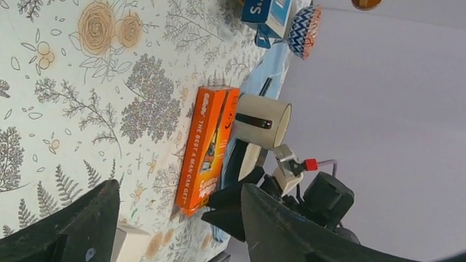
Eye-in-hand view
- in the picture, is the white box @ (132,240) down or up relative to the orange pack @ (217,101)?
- Down
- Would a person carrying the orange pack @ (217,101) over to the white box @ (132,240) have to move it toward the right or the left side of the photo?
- Left
